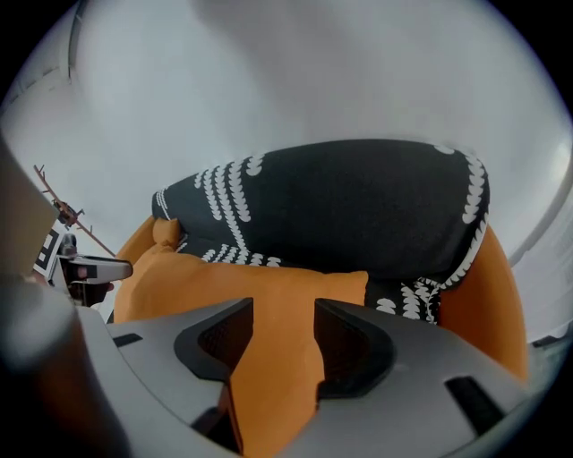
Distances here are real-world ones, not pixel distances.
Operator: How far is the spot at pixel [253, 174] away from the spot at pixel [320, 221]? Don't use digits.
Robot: Nineteen centimetres.
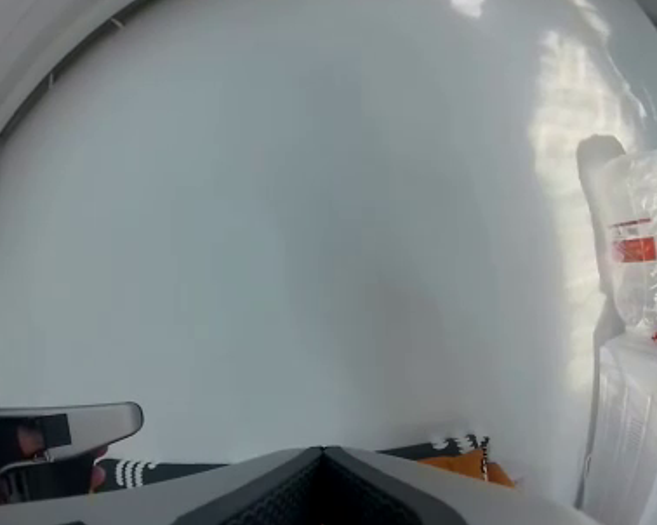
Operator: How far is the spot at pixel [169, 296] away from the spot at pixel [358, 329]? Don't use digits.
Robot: Fifty-six centimetres.
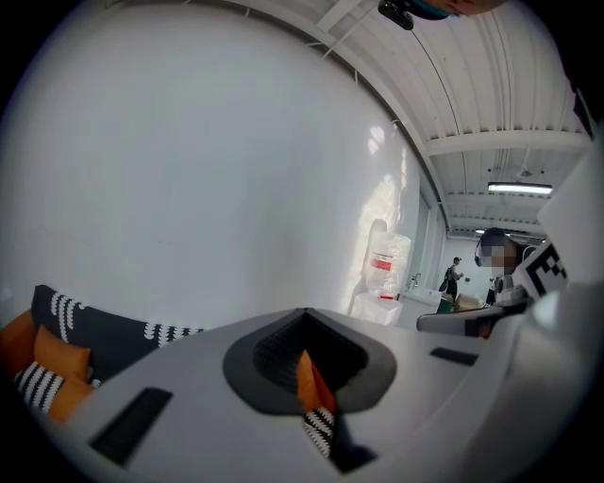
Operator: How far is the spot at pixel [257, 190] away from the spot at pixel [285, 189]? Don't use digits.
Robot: Thirteen centimetres.
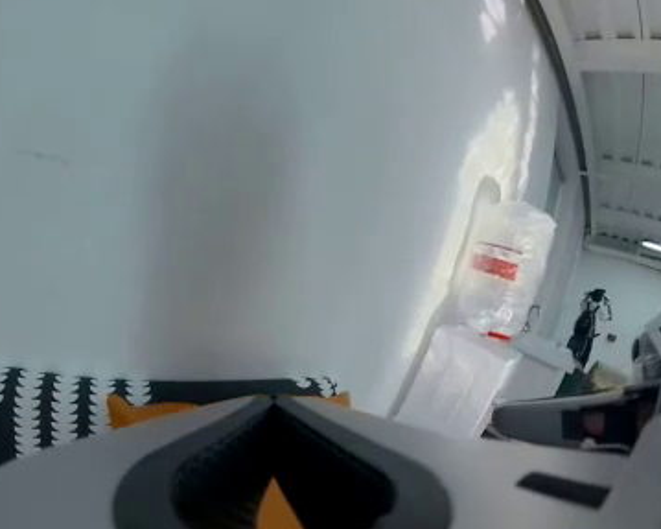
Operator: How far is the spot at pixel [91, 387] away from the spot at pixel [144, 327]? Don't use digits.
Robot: Fourteen centimetres.
